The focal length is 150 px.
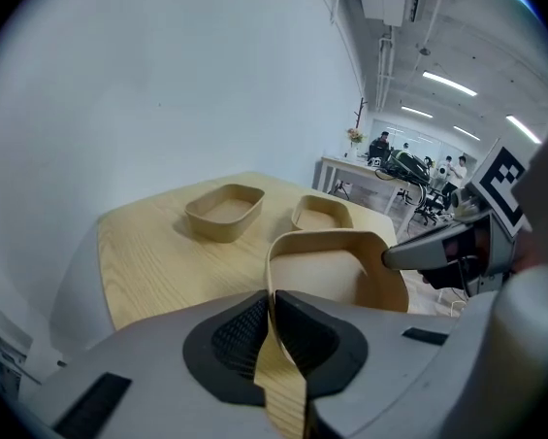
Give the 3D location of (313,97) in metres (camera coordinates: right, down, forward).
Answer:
(0.289, -0.879, 0.850)

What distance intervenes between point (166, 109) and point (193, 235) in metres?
0.351

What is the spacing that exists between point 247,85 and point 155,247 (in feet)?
2.019

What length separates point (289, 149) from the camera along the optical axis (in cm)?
85.4

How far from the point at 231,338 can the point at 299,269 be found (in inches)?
3.86

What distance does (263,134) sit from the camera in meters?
0.624

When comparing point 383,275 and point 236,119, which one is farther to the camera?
point 236,119

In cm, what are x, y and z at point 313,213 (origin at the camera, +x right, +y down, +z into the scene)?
(9.9, -1.5, 35.7)

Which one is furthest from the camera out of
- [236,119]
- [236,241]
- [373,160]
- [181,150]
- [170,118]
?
[373,160]

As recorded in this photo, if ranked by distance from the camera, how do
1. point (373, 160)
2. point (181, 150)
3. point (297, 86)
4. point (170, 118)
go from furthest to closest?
point (373, 160) > point (297, 86) > point (181, 150) > point (170, 118)

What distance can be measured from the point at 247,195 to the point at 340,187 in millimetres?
2616

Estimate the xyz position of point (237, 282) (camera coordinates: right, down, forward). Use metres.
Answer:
(-0.049, 0.084, 0.186)

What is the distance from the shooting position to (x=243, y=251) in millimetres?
236

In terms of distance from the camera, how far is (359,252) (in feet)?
0.570

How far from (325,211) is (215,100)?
0.487 meters

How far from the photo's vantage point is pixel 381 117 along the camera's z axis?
318.1 cm

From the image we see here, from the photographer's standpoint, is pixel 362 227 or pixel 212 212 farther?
pixel 362 227

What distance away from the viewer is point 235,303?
83 mm

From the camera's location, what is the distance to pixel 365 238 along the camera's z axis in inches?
6.54

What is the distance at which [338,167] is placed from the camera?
1289 mm

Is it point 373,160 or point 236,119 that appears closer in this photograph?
point 236,119

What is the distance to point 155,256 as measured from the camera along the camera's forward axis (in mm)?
191
